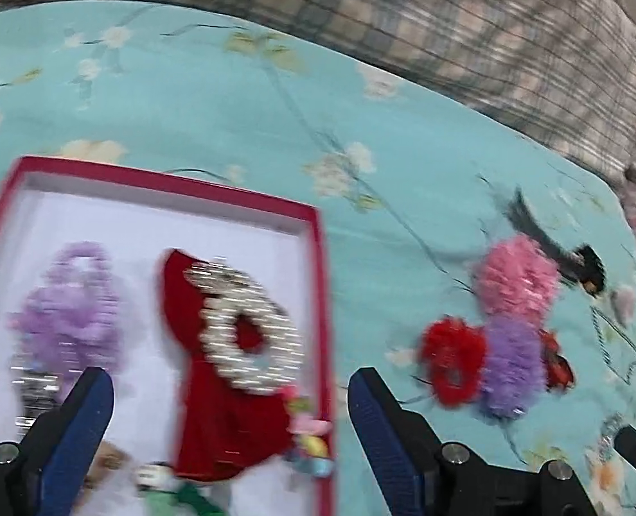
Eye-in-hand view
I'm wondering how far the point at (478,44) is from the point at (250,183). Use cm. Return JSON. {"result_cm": 35.7}
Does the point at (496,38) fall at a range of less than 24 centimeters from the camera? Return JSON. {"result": false}
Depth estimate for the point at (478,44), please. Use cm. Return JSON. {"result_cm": 41.1}
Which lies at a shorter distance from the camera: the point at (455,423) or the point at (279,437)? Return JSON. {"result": "point at (279,437)"}
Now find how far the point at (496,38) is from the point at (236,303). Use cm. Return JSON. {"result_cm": 46.0}
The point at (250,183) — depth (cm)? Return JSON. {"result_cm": 27.3}
